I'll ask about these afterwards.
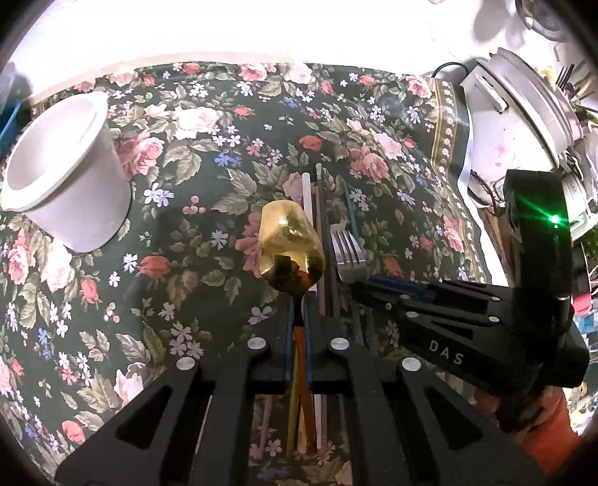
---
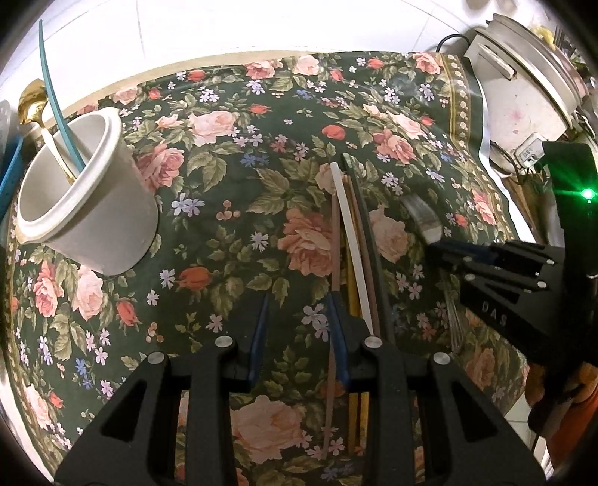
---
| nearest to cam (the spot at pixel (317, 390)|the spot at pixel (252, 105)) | spot at pixel (317, 390) |
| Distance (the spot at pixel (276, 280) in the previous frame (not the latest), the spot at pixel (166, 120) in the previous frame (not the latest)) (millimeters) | 219 |
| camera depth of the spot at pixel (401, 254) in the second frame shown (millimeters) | 185 |
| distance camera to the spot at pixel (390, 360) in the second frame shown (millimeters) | 66 |
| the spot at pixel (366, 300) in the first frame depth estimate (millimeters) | 164 |
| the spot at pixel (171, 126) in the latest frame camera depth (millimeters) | 199 |
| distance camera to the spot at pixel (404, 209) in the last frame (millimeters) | 200 |
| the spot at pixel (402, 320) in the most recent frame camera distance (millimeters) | 165 |
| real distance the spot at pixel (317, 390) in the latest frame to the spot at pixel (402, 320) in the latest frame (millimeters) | 86 |
